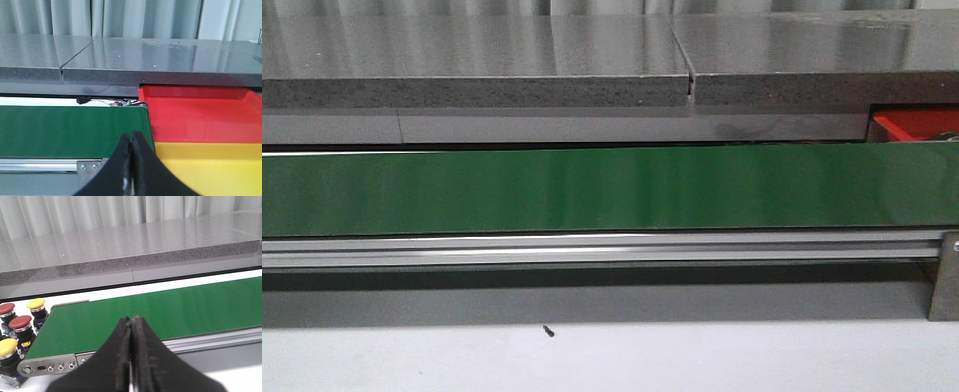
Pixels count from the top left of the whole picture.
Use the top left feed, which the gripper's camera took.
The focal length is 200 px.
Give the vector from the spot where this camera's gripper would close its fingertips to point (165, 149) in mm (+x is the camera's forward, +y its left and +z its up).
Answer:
(257, -63, -71)

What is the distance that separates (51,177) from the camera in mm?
292

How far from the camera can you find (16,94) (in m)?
0.612

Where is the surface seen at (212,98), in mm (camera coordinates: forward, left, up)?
(598, -245, -15)

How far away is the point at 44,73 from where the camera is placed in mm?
564

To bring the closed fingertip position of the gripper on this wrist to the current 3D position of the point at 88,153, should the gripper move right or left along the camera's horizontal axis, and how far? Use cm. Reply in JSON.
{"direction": "left", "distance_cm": 6.2}

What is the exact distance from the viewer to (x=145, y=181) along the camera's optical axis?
0.069m

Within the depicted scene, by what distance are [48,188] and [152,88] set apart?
374mm

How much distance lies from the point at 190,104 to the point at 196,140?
0.205 m

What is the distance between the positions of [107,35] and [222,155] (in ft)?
3.082

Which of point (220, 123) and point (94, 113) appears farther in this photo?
point (220, 123)

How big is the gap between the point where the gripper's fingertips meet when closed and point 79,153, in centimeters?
19.2

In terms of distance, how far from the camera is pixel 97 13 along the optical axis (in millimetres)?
1094

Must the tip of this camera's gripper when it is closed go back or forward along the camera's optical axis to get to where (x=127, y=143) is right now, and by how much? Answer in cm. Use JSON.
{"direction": "back", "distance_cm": 1.7}

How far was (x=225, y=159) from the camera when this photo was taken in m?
0.374

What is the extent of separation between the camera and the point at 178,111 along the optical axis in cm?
53.4

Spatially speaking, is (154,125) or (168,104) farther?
(168,104)

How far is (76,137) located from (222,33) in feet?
3.517

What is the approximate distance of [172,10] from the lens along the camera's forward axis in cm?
109.7

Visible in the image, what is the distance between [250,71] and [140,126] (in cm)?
41.9

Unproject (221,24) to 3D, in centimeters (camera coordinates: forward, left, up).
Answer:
(110.5, -49.7, 37.6)

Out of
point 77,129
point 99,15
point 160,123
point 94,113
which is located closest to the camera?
point 77,129

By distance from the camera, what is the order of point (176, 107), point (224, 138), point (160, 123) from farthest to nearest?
1. point (176, 107)
2. point (160, 123)
3. point (224, 138)

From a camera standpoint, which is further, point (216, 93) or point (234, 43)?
point (234, 43)

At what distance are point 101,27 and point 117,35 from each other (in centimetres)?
10.6

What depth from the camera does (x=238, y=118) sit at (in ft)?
1.663

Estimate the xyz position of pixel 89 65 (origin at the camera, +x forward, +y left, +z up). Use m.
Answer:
(0.593, 0.117, 0.082)
